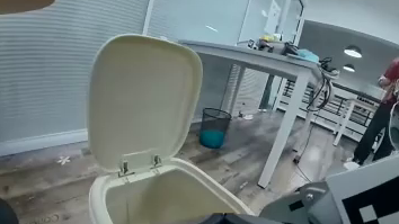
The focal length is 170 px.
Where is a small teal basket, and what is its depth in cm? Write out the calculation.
Pixel: (214, 128)
Edges: (201, 126), (227, 131)
Size in pixels = √((227 − 201)² + (131 − 126)²) = 26 px
Actual size ≈ 20.3 cm
Distance = focal length × actual size / size in pixels = 170 × 20.3 / 26 = 132.7 cm
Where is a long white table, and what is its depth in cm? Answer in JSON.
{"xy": [251, 56], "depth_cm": 89.3}
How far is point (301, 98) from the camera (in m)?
0.818
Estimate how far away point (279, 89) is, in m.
3.035
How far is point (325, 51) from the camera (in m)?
4.263
